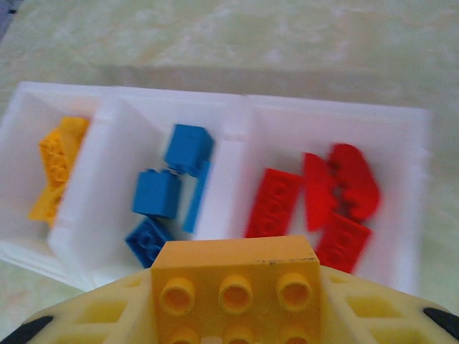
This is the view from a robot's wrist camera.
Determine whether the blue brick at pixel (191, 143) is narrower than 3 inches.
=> Yes.
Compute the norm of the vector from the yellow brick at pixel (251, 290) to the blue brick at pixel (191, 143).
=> 7.8 inches.
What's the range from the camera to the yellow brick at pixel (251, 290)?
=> 2.9 inches.
